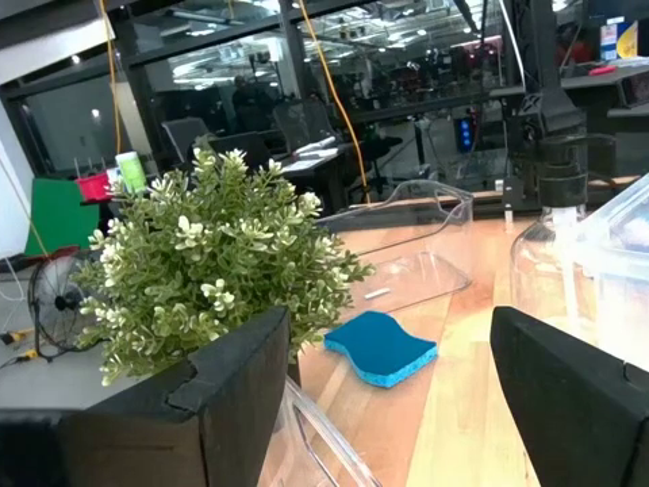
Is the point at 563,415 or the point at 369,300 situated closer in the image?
the point at 563,415

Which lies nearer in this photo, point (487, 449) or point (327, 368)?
point (487, 449)

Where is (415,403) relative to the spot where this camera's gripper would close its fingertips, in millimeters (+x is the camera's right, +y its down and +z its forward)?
(56, 109, 239)

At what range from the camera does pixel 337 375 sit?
409 millimetres

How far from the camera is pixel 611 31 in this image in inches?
57.47

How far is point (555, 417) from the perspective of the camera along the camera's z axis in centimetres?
7.5

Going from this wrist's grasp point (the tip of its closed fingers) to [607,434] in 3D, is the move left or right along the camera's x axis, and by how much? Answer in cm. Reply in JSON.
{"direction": "right", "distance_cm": 2.5}

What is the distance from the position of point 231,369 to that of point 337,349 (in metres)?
0.39

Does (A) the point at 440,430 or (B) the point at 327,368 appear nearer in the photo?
(A) the point at 440,430

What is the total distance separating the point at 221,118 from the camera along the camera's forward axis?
11.299ft

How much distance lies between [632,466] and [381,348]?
367mm

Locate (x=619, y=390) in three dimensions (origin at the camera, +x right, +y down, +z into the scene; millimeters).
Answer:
(44, 22, 61)

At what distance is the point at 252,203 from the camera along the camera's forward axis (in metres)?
0.26

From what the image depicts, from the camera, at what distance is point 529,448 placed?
0.09m

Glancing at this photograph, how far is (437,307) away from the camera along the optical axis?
486mm

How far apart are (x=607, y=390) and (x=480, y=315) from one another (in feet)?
1.34

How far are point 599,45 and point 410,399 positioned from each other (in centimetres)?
166.7

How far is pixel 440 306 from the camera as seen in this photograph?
0.49 meters

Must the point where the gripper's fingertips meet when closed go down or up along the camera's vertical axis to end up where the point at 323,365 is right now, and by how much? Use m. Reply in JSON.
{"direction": "down", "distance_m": 0.100}

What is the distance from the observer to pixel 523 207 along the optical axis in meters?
0.68

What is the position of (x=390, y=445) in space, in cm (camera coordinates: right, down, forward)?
(4.8, 14.7, 31.3)

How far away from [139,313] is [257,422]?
7.89 inches

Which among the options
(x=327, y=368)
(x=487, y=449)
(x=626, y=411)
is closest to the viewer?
(x=626, y=411)

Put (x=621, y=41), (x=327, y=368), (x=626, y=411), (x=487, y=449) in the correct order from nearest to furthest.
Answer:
(x=626, y=411), (x=487, y=449), (x=327, y=368), (x=621, y=41)

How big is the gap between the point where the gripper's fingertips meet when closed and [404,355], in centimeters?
30.7

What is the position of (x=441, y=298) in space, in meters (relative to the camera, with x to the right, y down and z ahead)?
(0.137, 0.064, 0.504)
